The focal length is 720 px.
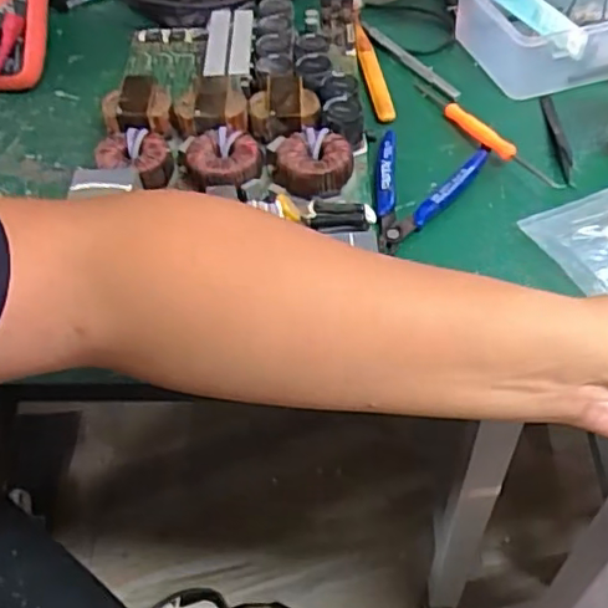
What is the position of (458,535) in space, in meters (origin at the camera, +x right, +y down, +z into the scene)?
(0.170, 0.254, 0.783)

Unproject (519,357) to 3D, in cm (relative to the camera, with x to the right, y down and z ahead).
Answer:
(9.3, 2.3, 30.7)

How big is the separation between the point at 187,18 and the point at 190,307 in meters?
0.41

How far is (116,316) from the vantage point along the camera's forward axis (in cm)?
32.3

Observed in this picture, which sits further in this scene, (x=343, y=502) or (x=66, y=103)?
(x=343, y=502)

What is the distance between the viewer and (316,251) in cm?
32.8

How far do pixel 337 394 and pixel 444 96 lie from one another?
1.138 ft

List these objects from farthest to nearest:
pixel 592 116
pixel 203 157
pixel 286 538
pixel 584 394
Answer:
pixel 286 538 → pixel 592 116 → pixel 203 157 → pixel 584 394

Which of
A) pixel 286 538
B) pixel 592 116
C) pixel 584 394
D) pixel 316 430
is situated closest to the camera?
pixel 584 394

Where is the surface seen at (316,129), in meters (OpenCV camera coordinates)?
(0.009, -0.123, 0.510)

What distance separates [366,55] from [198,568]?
0.81 m

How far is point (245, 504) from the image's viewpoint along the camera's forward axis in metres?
1.16

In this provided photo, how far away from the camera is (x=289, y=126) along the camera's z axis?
0.52 m

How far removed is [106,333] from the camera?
32.5cm

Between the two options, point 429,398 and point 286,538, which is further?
point 286,538

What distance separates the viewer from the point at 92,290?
319mm

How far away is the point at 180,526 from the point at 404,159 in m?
0.79

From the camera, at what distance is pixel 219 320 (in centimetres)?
32.4

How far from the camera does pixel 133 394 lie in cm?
42.3

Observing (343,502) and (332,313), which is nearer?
(332,313)

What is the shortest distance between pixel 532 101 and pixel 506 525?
2.468ft

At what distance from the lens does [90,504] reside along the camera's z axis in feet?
3.84

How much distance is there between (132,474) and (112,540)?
0.11m
